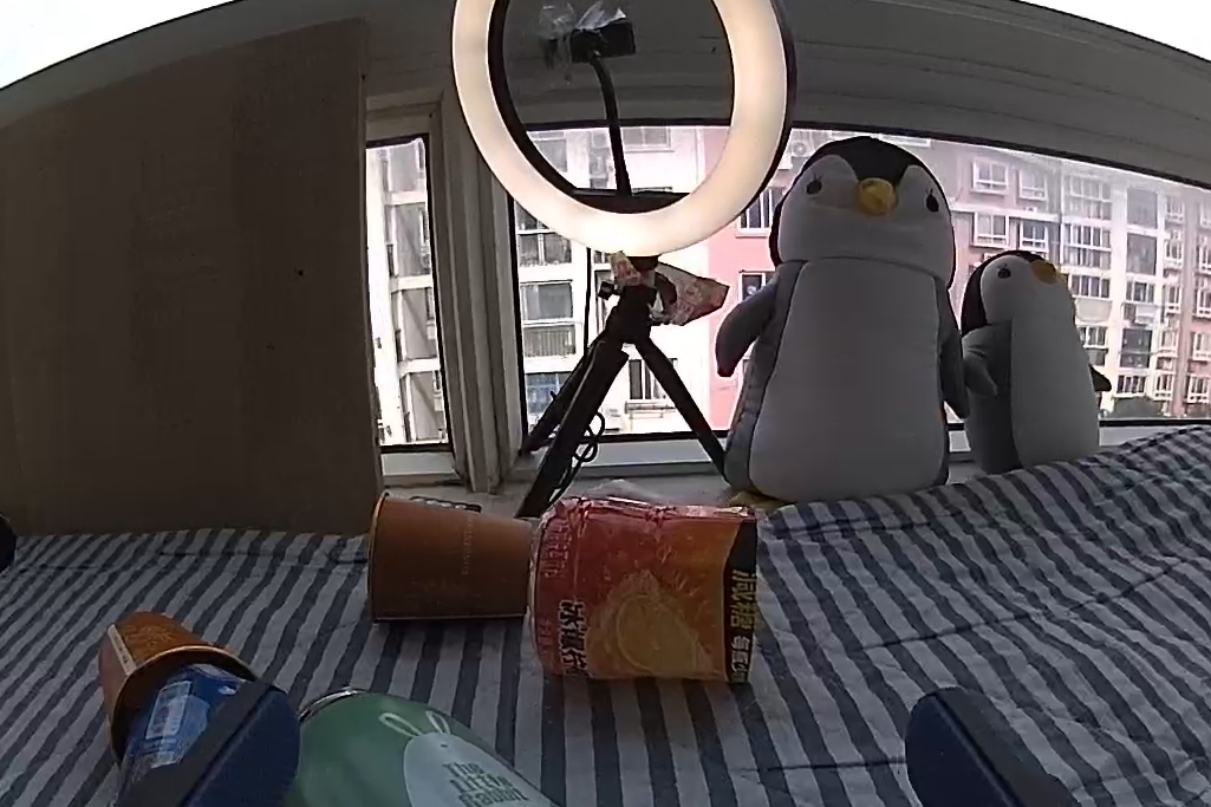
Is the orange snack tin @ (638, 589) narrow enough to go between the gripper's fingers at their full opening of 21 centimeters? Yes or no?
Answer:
Yes
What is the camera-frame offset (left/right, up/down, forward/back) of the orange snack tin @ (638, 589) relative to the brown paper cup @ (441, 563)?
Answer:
Right by 9.8 centimeters, down by 0.2 centimeters and back by 7.1 centimeters
